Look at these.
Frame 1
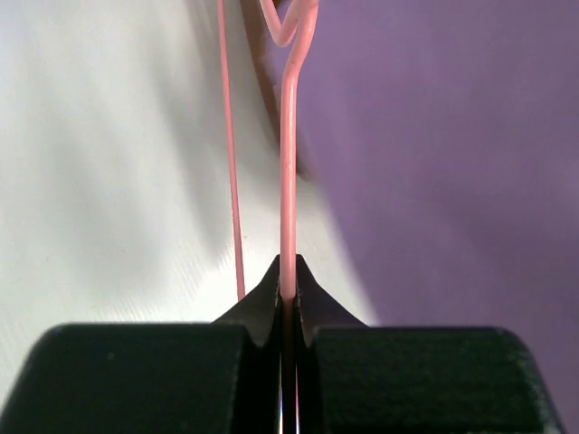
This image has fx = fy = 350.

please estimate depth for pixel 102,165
I'd say 0.354 metres.
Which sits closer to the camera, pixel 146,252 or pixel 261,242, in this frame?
I'd say pixel 146,252.
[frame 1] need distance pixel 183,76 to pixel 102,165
Roughly 0.140 metres in a straight line.
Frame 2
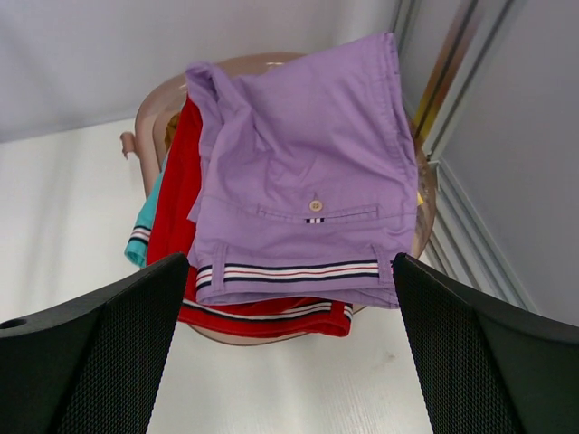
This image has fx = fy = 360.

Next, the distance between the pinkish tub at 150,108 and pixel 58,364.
I get 0.505 metres.
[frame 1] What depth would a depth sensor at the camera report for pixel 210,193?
I'd estimate 0.407 metres.
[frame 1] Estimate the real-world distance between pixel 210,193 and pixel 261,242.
0.085 metres
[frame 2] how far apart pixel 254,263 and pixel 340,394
That's roughly 0.207 metres.
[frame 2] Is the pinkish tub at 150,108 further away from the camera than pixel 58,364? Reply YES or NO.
YES
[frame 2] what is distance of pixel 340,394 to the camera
I'd say 0.412 metres.
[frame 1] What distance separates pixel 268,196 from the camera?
0.445 metres.
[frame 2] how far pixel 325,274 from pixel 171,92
It comes to 0.389 metres.
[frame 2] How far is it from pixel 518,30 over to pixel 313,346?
Roughly 0.457 metres in a straight line.
